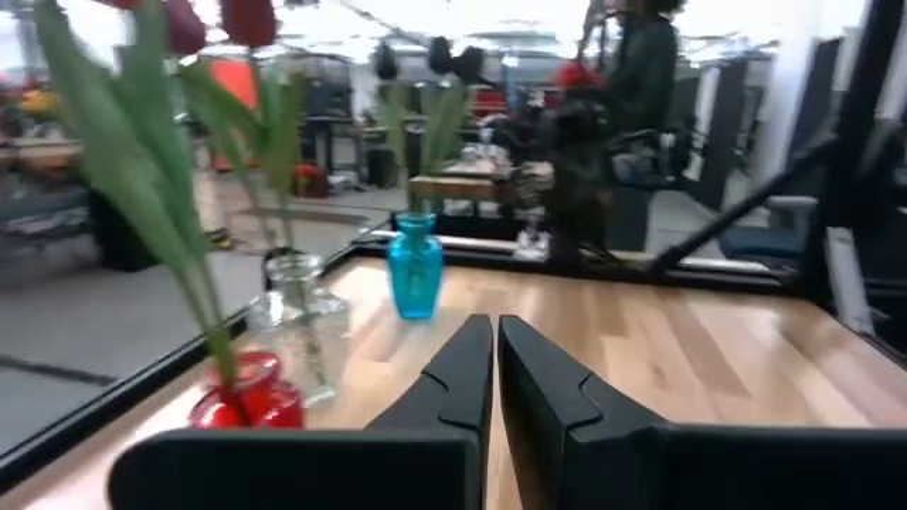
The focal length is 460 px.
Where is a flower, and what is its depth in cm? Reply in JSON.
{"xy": [252, 29], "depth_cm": 25.5}
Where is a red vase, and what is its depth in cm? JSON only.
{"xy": [269, 397], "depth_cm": 22.6}
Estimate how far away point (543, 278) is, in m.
0.74
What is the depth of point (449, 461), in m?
0.03
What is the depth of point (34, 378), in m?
1.90
